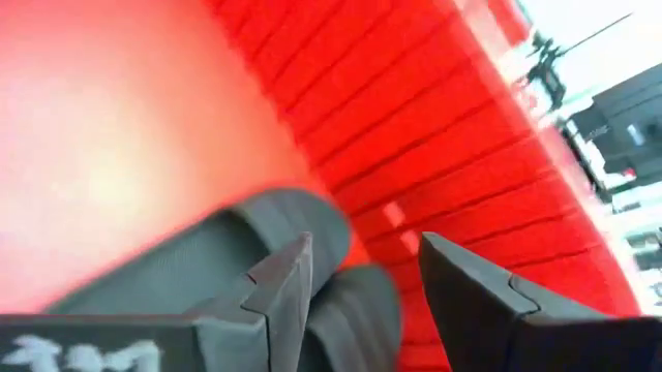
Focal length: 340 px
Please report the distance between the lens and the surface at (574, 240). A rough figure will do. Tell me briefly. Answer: 24 cm, roughly.
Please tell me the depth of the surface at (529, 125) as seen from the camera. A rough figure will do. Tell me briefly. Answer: 23 cm or so.
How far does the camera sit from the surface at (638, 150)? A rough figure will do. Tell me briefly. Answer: Maybe 192 cm.
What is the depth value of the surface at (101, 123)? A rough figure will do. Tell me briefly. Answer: The surface at (101, 123) sits about 24 cm away.
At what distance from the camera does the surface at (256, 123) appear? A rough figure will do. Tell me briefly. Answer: That's 33 cm.
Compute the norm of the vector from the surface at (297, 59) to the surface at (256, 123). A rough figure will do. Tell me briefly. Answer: Straight line: 7 cm.
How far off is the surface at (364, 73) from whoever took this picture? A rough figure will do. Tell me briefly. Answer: About 28 cm.
